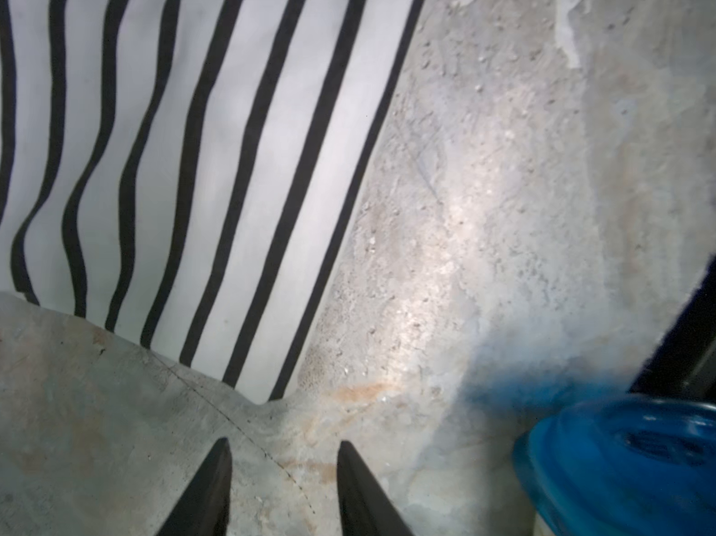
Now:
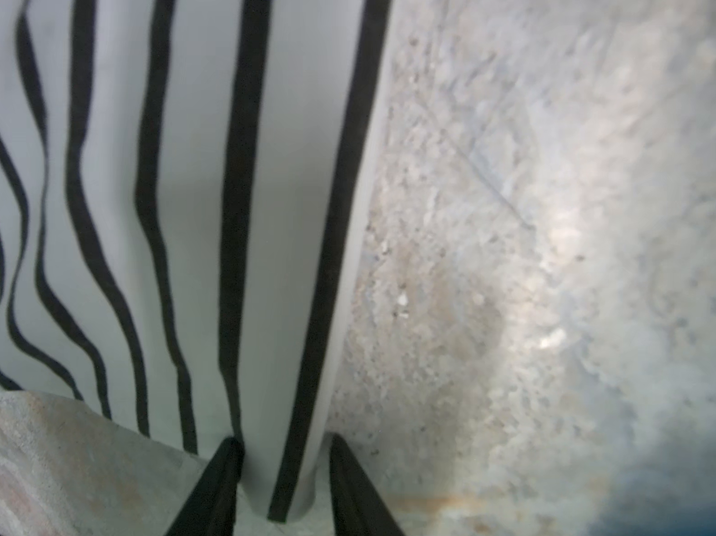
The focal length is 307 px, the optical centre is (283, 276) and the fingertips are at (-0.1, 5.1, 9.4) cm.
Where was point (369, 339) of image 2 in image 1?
[348, 267]
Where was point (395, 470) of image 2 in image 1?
[351, 367]
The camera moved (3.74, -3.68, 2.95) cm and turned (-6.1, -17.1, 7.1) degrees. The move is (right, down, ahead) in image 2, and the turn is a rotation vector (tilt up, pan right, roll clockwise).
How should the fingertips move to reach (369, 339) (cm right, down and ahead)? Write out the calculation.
In image 1: (348, 267)
Lens distortion: small
Without the rotation = (348, 267) rotated by (6.1, 17.1, -7.1) degrees = (451, 216)
Shift in y = 216 - 339 = -123 px
Pixels from centre = 216 - 276 = -60 px
Depth = (focal length * move down - pixels from centre * move ahead) / shift = (307 * (-3.68) - (-60) * 2.95) / (-123) = (-1129.76 - (-177)) / (-123) = -952.76 / (-123) = 7.7 cm
Right of the camera = (x - centre x) * depth / focal length = (369 - 283) * 7.7 / 307 = 2.2 cm
Down from the camera = (y - centre y) * depth / focal length = (339 - 276) * 7.7 / 307 = 1.6 cm
From the fingertips = (right, down, depth) - fingertips = (2.2, 1.6, 7.7) - (-0.1, 5.1, 9.4) = (2.3, -3.5, -1.7) cm
Between the fingers? no
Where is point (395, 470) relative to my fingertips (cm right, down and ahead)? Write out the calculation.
In image 1: (351, 367)
Lens distortion: small
Without the rotation = (351, 367) rotated by (6.1, 17.1, -7.1) degrees = (464, 325)
Shift in y = 325 - 470 = -145 px
Pixels from centre = 325 - 276 = 49 px
Depth = (focal length * move down - pixels from centre * move ahead) / shift = (307 * (-3.68) - 49 * 2.95) / (-145) = (-1129.76 - 144.55) / (-145) = -1274.31 / (-145) = 8.8 cm
Right of the camera ≈ 3.2 cm
Down from the camera ≈ 5.2 cm
From the fingertips = (right, down, depth) - fingertips = (3.2, 5.2, 8.8) - (-0.1, 5.1, 9.4) = (3.3, 0.1, -0.6) cm
Between the fingers? maybe
